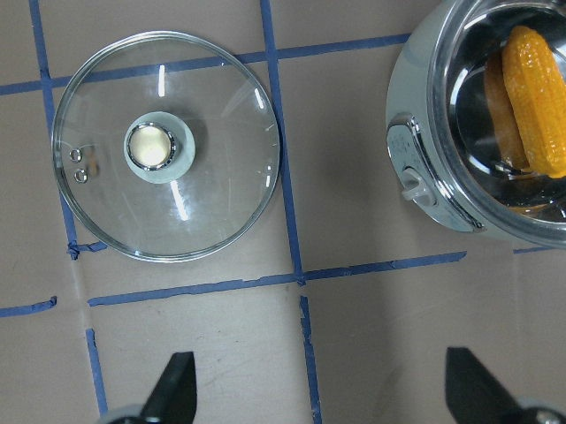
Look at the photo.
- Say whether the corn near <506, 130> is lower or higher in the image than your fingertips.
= higher
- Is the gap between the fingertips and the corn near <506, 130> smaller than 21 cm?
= no
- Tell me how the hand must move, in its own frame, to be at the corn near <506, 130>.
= right by 19.7 cm, up by 11.2 cm, forward by 23.8 cm
